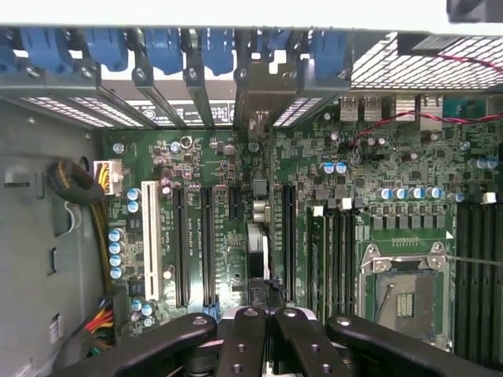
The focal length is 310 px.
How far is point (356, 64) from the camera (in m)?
0.15
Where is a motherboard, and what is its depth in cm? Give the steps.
Position in the image: (354, 204)
Endpoints: (109, 213), (469, 229)
Size in the image = √((469 − 109)² + (229 − 213)²) = 360 px
True size ≈ 28.3 cm
Distance from the camera = focal length × true size ÷ size in the image = 310 × 28.3 ÷ 360 = 24.4 cm
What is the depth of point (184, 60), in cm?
12.0
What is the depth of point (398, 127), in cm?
23.8
